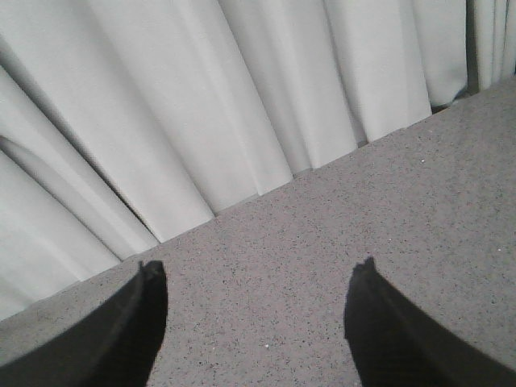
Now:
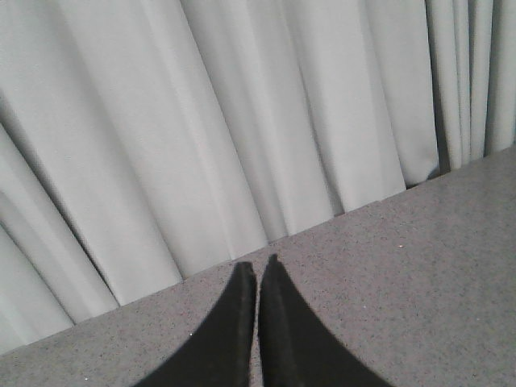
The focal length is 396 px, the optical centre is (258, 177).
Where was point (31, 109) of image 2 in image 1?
[51, 72]
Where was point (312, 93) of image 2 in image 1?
[336, 22]
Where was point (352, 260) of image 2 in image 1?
[377, 194]
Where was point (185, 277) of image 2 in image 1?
[217, 214]
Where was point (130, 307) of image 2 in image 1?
[169, 244]
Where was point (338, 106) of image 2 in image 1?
[364, 35]
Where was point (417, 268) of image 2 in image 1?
[441, 199]
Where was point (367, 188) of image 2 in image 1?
[392, 117]
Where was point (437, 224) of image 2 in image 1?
[463, 153]
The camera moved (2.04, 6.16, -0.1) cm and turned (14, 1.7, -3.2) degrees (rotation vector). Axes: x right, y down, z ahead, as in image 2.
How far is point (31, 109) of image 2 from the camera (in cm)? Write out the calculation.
Same point in image 1: (51, 72)
Lens distortion: small
With the camera's turn undone = (51, 72) rotated by (-14, -1.7, 3.2) degrees = (47, 159)
Parallax in y = 159 − 109 = 50 px
Pixels from centre = 159 − 177 = -18 px
Depth = (focal length × move down − pixels from centre × move ahead) ÷ parallax = (396 × 6.16 − (-18) × (-0.1)) ÷ 50 = (2439.36 − 1.8) ÷ 50 = 2437.56 ÷ 50 = 48.8 cm
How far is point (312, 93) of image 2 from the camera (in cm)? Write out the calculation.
Same point in image 1: (336, 22)
Lens distortion: small
With the camera's turn undone = (336, 22) rotated by (-14, -1.7, 3.2) degrees = (325, 130)
Parallax in y = 130 − 93 = 37 px
Pixels from centre = 130 − 177 = -47 px
Depth = (focal length × move down − pixels from centre × move ahead) ÷ parallax = (396 × 6.16 − (-47) × (-0.1)) ÷ 37 = (2439.36 − 4.7) ÷ 37 = 2434.66 ÷ 37 = 65.8 cm
